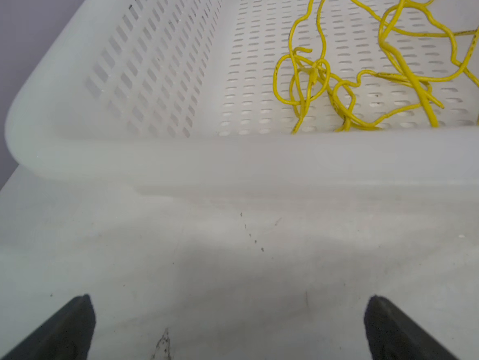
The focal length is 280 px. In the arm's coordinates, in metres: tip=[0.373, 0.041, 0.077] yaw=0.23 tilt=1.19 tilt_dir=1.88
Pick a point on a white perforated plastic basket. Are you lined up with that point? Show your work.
White perforated plastic basket: at (147, 103)
Spot straight below the gripper: (252, 347)
Error right in the picture: about -0.048 m
Error up in the picture: about 0.108 m
Picture right, in the arm's axes = (cos(yaw), sin(yaw)) = (cos(0.23), sin(0.23)) = (0.974, 0.228)
Picture up, in the arm's axes = (-sin(yaw), cos(yaw)) = (-0.228, 0.974)
Move = error right * picture right + error up * picture up = -0.048 * (0.974, 0.228) + 0.108 * (-0.228, 0.974) = (-0.071, 0.094) m
Goal = tip + move = (0.373, 0.041) + (-0.071, 0.094) = (0.302, 0.135) m
Length of the move = sqrt((-0.071)^2 + 0.094^2) = 0.118 m
Lined up (within 0.02 m)? 0.118 >= 0.02, so no
